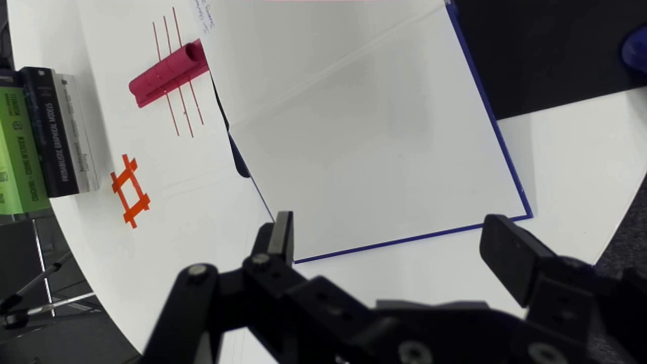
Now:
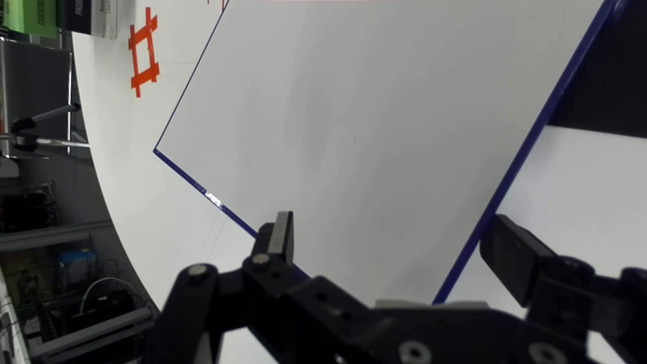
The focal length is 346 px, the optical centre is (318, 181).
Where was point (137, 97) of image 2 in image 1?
[134, 228]
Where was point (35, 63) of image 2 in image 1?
[1, 243]
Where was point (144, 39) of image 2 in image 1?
[128, 179]
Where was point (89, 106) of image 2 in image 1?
[83, 256]
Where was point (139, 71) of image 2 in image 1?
[130, 206]
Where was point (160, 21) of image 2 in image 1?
[139, 161]
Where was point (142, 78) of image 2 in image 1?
[134, 211]
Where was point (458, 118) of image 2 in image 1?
[383, 150]
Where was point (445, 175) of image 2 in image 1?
[391, 187]
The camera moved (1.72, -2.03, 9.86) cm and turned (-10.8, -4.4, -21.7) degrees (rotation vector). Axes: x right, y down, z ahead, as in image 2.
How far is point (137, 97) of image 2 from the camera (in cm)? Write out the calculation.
Same point in image 1: (134, 228)
Lens distortion: small
Corrected for the turn = (134, 228) rotated by (10.8, 4.4, 21.7) degrees = (172, 99)
Parallax in x = 172 − 137 = 35 px
Pixels from centre = 172 − 318 = -146 px
Depth = (focal length × move right − pixels from centre × move ahead) / parallax = (346 × 1.72 − (-146) × 9.86) / 35 = (595.12 − (-1439.56)) / 35 = 2034.68 / 35 = 58.1 cm
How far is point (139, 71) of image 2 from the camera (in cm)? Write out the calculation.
Same point in image 1: (130, 206)
Lens distortion: small
Corrected for the turn = (130, 206) rotated by (10.8, 4.4, 21.7) degrees = (175, 77)
Parallax in x = 175 − 139 = 36 px
Pixels from centre = 175 − 318 = -143 px
Depth = (focal length × move right − pixels from centre × move ahead) / parallax = (346 × 1.72 − (-143) × 9.86) / 36 = (595.12 − (-1409.98)) / 36 = 2005.1 / 36 = 55.7 cm
